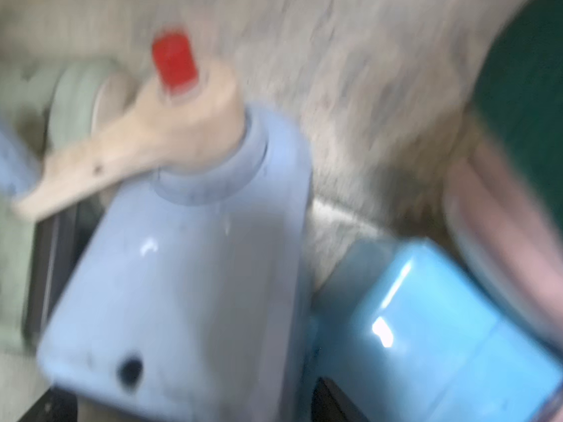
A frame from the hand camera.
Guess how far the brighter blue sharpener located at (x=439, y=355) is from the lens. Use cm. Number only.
10.1
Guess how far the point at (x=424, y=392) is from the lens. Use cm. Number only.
9.9
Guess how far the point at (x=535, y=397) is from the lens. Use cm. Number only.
10.3
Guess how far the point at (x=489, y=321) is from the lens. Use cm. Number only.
10.3
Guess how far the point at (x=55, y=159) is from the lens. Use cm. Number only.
7.2
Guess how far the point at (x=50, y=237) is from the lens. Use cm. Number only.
7.9
